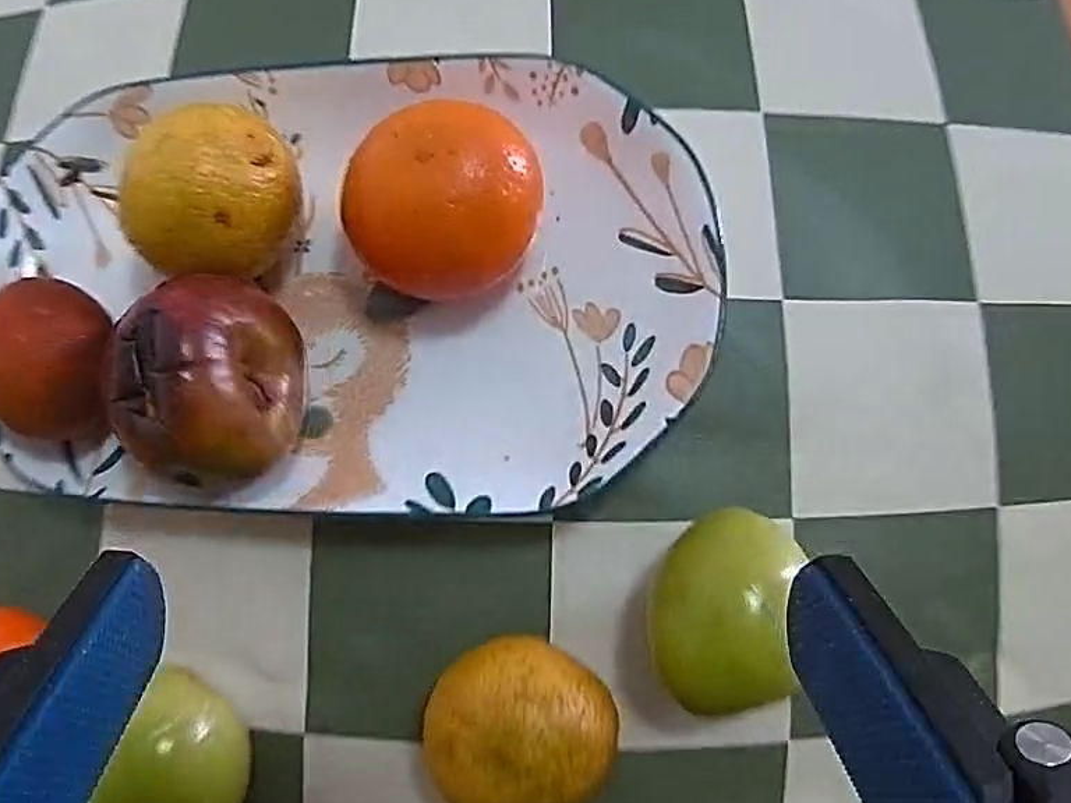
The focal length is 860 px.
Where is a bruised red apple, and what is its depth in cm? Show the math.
Position in the image: (208, 388)
Edges: (205, 275), (205, 485)
Apparent size = 485 − 275 = 210 px
Physical size ≈ 6.1 cm
Distance from the camera = focal length × physical size ÷ apparent size = 860 × 6.1 ÷ 210 = 25.0 cm
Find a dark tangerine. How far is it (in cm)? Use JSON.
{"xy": [41, 357], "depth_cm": 24.8}
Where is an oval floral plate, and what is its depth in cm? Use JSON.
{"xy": [619, 273], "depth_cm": 28.5}
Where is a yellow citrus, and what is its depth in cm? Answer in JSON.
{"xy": [522, 727], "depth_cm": 21.1}
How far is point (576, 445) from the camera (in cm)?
26.5
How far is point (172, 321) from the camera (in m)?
0.231
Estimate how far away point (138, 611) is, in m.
0.105
